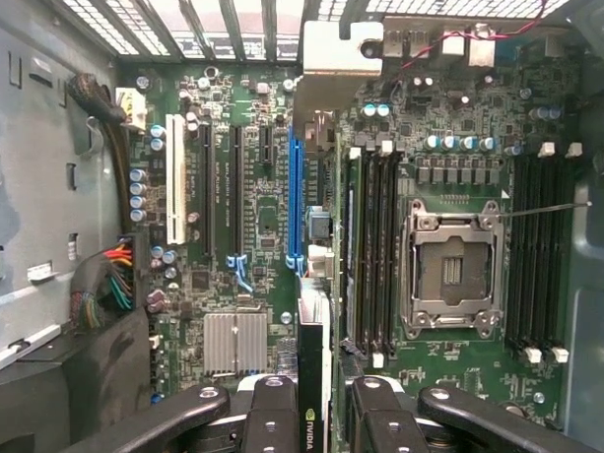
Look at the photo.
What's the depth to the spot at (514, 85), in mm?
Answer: Looks like 279 millimetres.
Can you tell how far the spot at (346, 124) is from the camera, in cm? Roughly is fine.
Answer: I'd estimate 27 centimetres.
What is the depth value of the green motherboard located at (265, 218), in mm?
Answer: About 275 millimetres.
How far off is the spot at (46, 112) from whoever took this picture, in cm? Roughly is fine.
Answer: Its depth is about 19 centimetres.
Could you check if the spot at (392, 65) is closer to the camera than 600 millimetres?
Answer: Yes.
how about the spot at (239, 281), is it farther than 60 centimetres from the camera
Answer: No.
